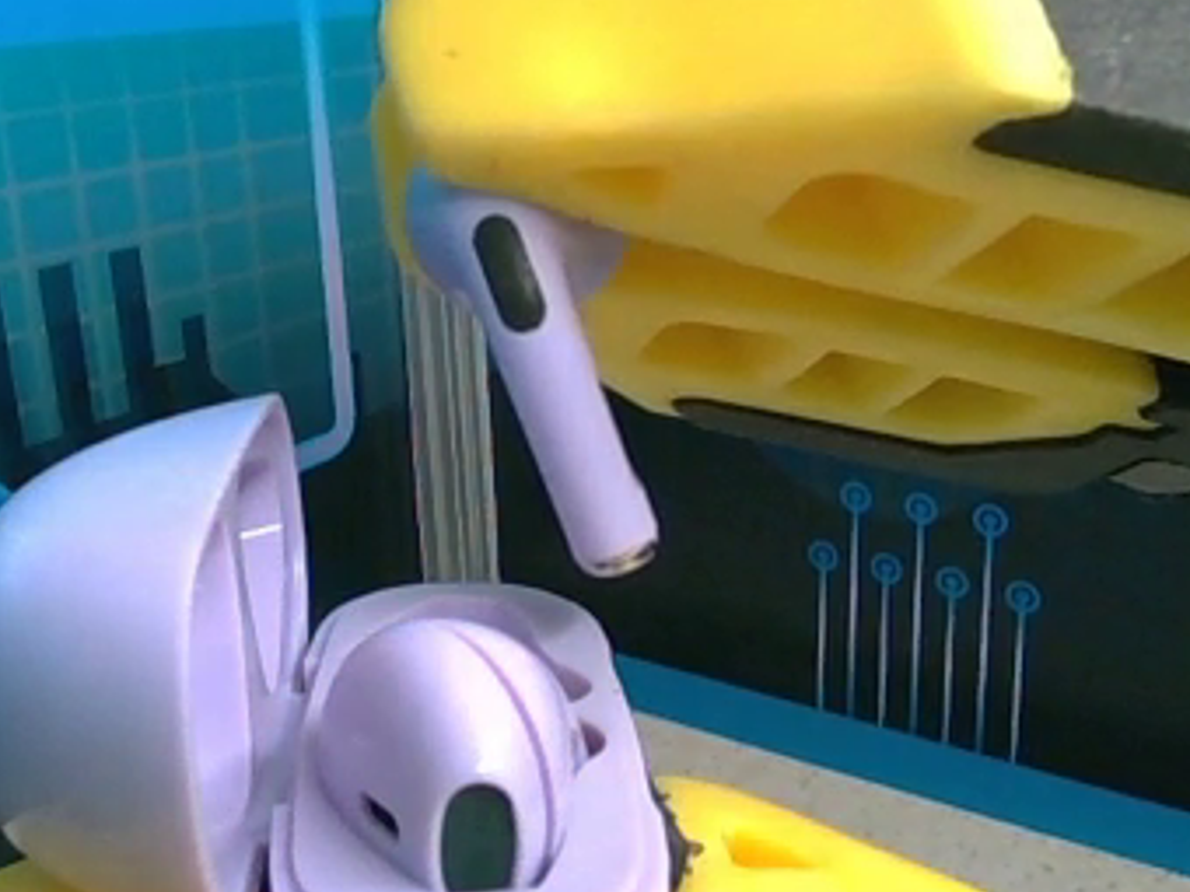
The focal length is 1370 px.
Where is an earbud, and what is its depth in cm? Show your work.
Position in the image: (442, 739)
Opposite edges: (313, 722), (567, 785)
Apparent size = √((567 − 313)² + (785 − 722)²) = 262 px
True size ≈ 1.5 cm
Distance = focal length × true size ÷ apparent size = 1370 × 1.5 ÷ 262 = 7.8 cm
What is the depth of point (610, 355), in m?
0.108
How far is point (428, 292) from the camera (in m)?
0.869
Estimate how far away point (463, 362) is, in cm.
88.1
